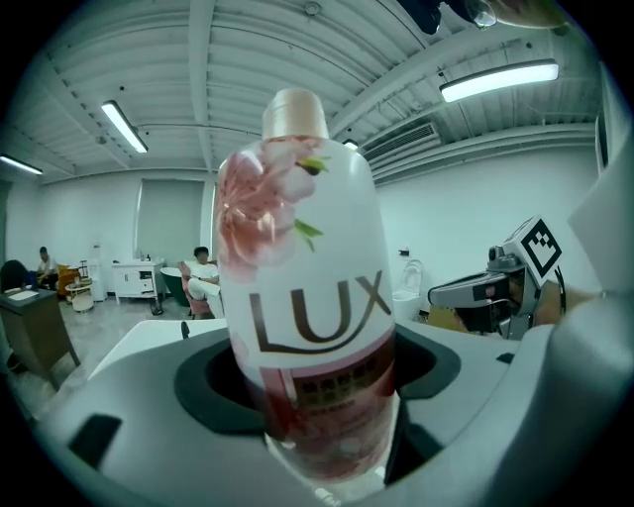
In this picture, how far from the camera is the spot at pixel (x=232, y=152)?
226.1 centimetres

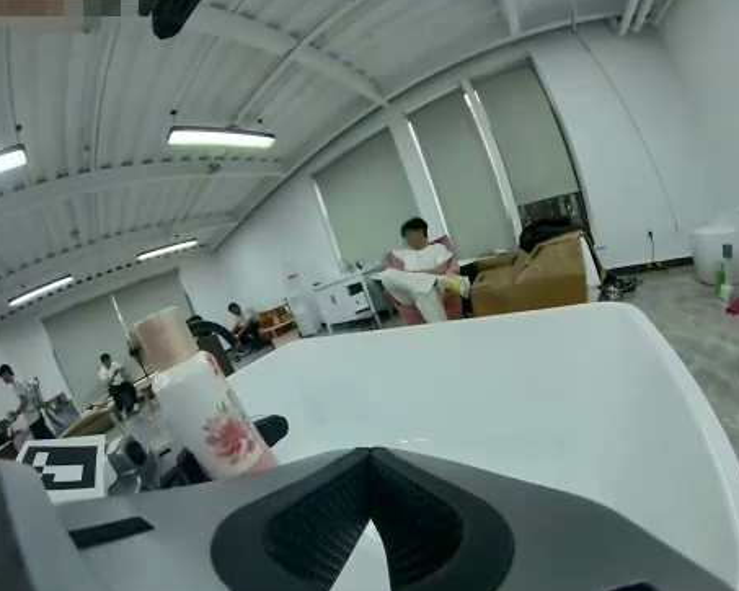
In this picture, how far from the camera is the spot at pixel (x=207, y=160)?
266.4 centimetres

